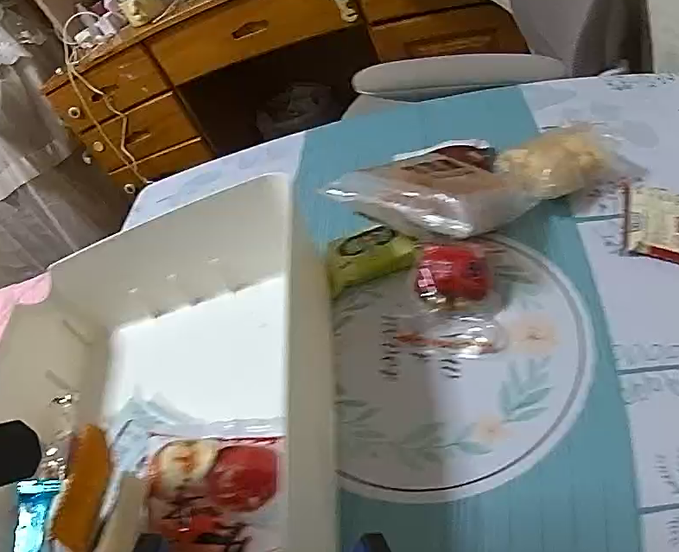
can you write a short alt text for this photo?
a white plastic bin and several packaged items sit on a table with a blue and white covering.
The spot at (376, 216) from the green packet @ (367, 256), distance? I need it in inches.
1.5 in
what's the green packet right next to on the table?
it's next to a red item in clear wrapping, near the side of the white bin.
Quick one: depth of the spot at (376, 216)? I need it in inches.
13.3 in
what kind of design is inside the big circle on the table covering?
leaves, flowers and some lettering
